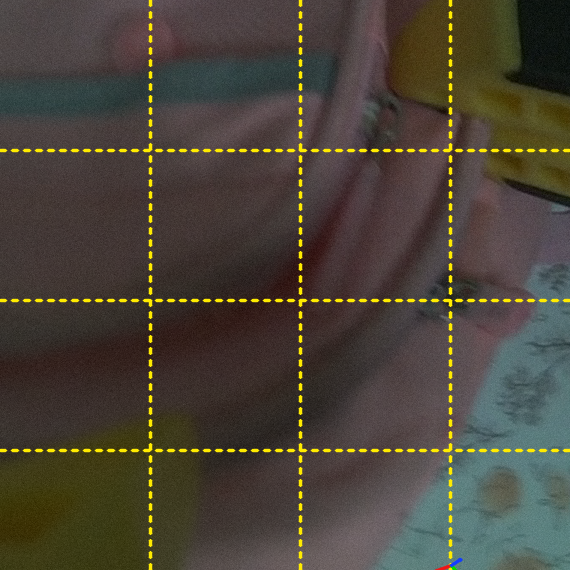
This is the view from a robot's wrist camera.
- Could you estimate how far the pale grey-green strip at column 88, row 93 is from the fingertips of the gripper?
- 104mm
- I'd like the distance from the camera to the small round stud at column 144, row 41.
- 150mm
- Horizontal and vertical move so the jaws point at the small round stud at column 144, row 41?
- Left 56mm, up 39mm
